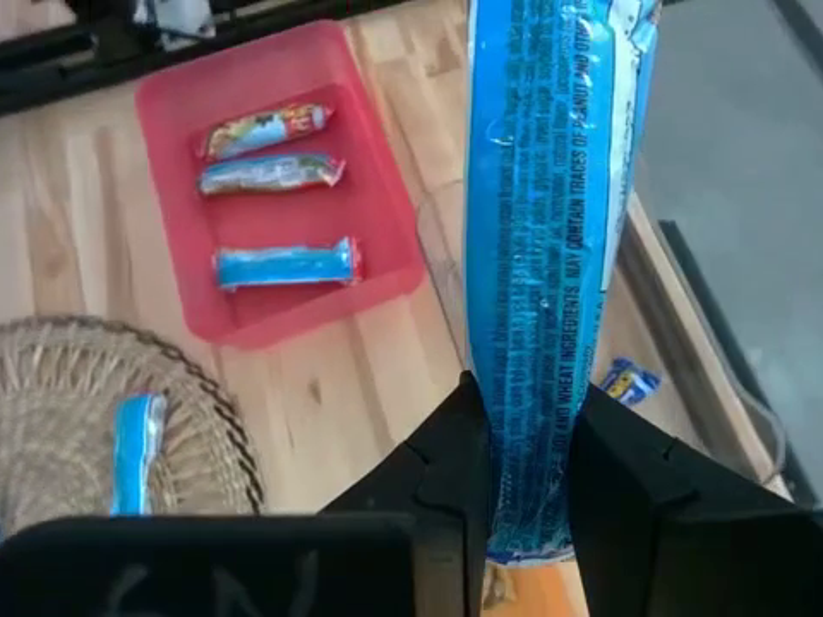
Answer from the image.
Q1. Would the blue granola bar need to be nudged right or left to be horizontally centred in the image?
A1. left

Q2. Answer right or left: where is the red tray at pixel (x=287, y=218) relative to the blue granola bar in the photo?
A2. left

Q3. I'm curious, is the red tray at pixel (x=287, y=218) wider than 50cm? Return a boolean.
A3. false

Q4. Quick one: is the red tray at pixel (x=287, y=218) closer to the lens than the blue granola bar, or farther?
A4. farther

